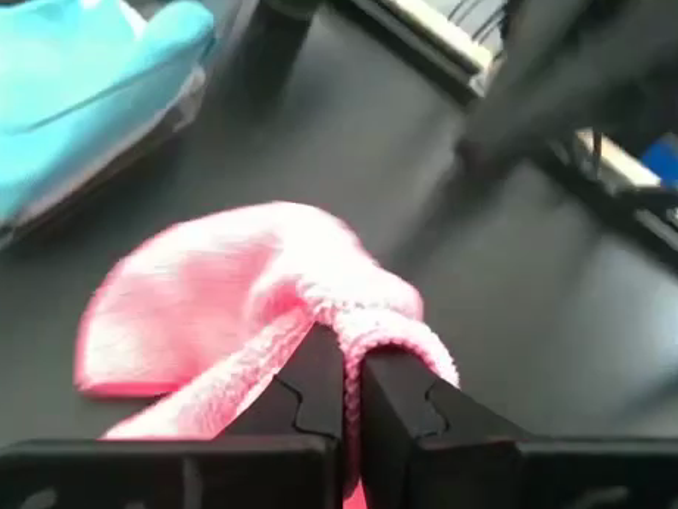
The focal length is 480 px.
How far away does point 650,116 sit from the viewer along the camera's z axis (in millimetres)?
167

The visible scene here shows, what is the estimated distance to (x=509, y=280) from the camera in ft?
1.396

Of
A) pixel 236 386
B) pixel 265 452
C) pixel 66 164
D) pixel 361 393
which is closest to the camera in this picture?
pixel 265 452

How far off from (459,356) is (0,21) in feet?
1.241

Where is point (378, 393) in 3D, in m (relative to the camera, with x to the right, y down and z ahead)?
(0.006, 0.021, 0.074)

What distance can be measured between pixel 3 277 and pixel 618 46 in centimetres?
29.2

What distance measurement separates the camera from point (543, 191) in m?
0.540

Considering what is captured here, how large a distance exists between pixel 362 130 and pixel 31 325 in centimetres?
33.6

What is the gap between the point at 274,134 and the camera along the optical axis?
0.410 metres

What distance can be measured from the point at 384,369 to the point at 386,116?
1.486 feet

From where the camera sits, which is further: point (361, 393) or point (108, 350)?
point (108, 350)

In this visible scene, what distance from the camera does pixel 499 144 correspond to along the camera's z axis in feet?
0.485

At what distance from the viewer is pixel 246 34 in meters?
0.485

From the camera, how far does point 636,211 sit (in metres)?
0.569

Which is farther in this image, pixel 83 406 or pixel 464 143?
pixel 83 406

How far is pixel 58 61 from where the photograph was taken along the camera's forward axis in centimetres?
28.9

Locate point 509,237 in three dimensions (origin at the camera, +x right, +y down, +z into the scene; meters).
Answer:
(0.160, -0.016, 0.463)

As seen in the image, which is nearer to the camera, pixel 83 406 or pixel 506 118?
pixel 506 118

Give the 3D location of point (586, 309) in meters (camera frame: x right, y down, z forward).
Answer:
(0.222, 0.050, 0.446)

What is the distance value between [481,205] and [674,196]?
0.233 m

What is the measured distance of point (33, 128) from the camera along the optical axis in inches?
10.28

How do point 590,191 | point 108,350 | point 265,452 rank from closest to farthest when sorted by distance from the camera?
1. point 265,452
2. point 108,350
3. point 590,191

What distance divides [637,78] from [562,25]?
30 millimetres
